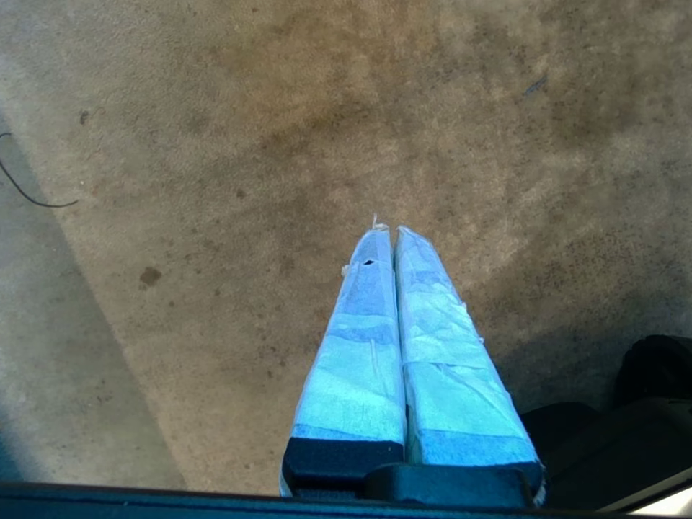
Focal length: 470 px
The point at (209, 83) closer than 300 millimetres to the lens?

nope

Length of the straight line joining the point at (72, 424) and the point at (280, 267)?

331 millimetres

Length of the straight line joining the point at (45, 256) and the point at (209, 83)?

267 millimetres

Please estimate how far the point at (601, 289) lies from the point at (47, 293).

619 millimetres

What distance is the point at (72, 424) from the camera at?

563 millimetres

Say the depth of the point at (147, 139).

482 millimetres

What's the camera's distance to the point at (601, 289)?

508 millimetres

